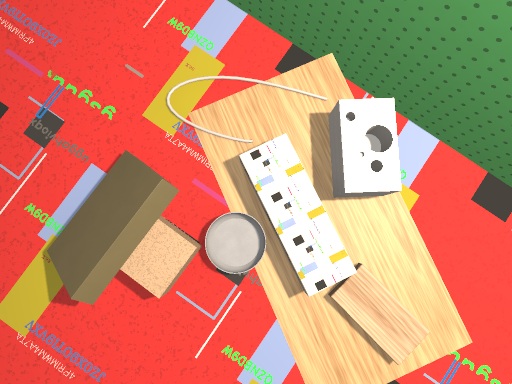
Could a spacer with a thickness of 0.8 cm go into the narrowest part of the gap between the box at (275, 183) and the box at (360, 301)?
no
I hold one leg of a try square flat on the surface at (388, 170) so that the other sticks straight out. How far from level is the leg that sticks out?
89 degrees
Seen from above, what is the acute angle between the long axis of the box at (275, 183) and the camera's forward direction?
31 degrees
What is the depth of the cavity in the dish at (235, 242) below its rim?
1.6 cm
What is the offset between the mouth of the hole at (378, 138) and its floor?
4.0 cm
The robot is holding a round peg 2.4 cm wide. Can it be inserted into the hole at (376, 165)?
no
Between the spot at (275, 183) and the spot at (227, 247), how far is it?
10.7 cm
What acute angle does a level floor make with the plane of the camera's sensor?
6 degrees
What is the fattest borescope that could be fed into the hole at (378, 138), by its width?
3.3 cm
